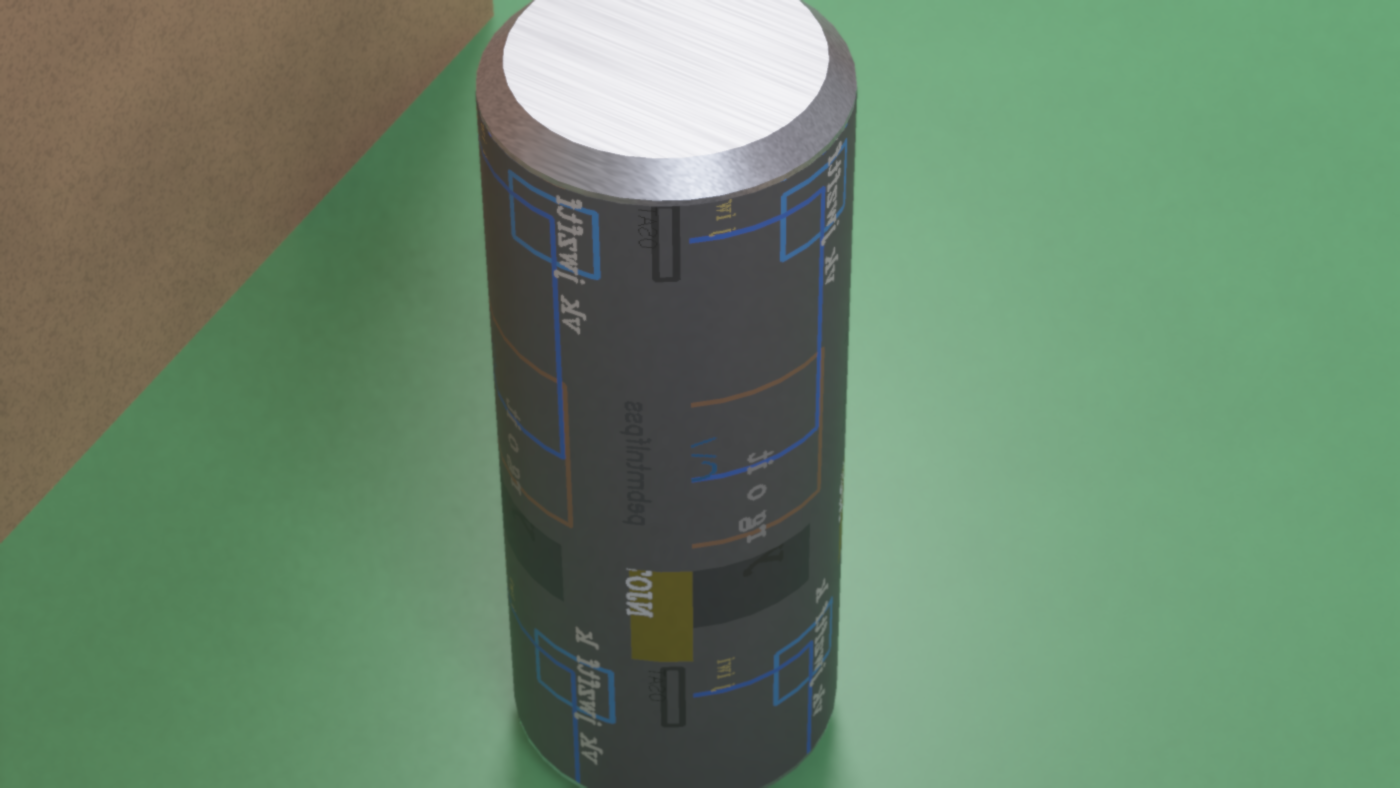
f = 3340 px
[request] Please tell me the depth of the can at 670,378 as seen from the camera. Round it.
[reply] 18 inches.
[request] For this image, determine the depth of the spot at 169,238. Round it.
[reply] 24 inches.
[request] Give the 3D distance separating the can at 670,378 and the spot at 258,486. Round it.
[reply] 6 inches.
[request] How far does the camera sit from the spot at 831,165? Round it.
[reply] 18 inches.
[request] quick check: the spot at 258,486 or the spot at 774,303 closer to cam?
[reply] The spot at 774,303.
[request] depth from camera for the spot at 90,609
Round it.
[reply] 22 inches.
[request] How far is the spot at 813,660 from where the picture was taken? Round it.
[reply] 21 inches.
